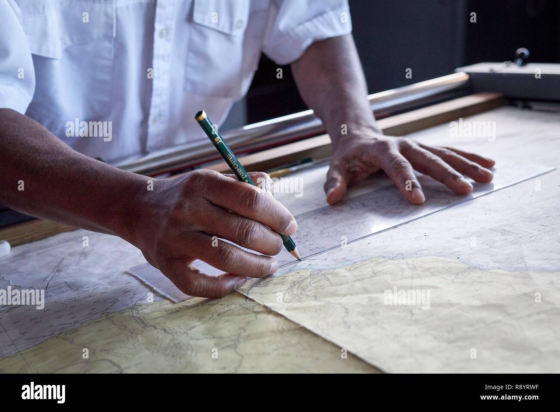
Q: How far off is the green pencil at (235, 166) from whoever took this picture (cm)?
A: 69.1 centimetres.
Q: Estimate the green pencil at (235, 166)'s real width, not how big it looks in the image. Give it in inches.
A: 0.3 inches.
